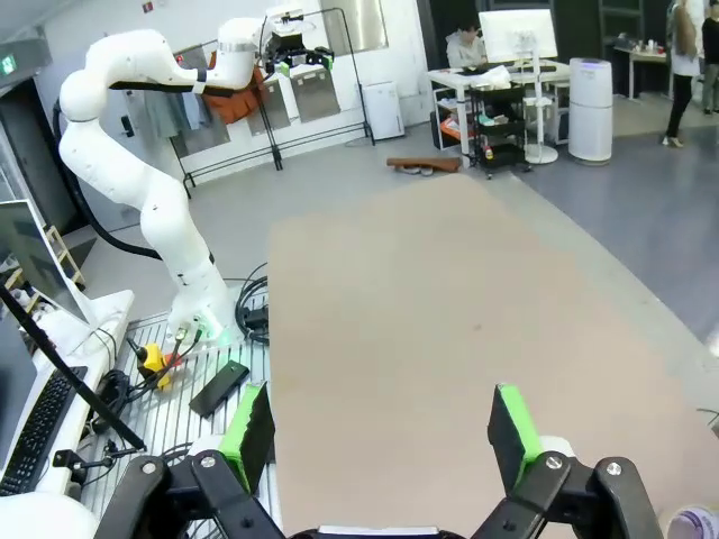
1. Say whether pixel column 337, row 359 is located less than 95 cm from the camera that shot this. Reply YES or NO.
YES
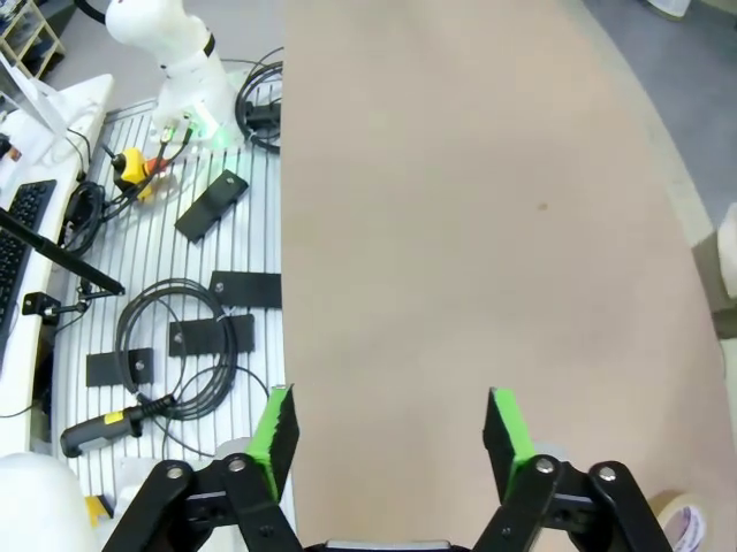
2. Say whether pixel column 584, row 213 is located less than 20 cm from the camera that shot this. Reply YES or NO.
NO
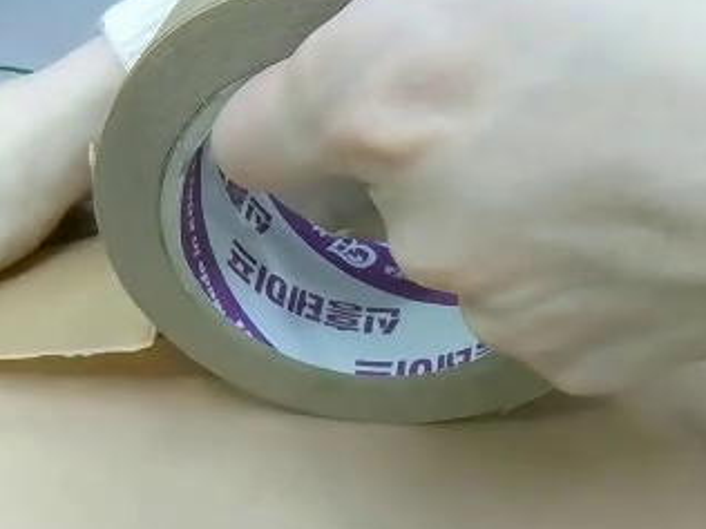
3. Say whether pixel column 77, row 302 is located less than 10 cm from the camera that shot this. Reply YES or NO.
NO
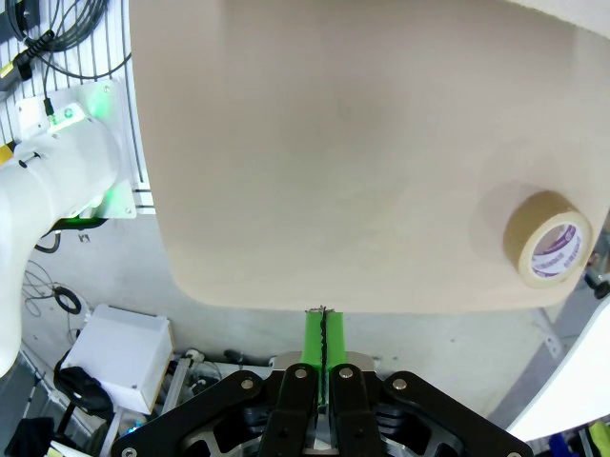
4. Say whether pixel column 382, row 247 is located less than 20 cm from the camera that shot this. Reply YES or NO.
NO
